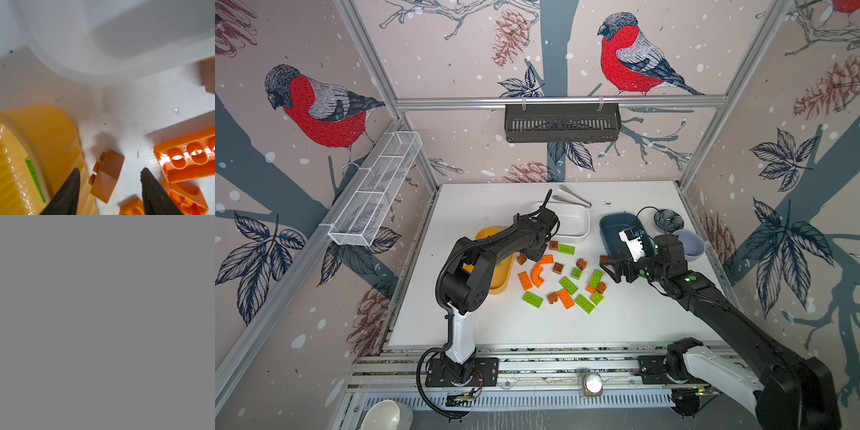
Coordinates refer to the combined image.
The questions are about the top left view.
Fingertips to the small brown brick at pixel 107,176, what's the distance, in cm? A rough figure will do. 2 centimeters
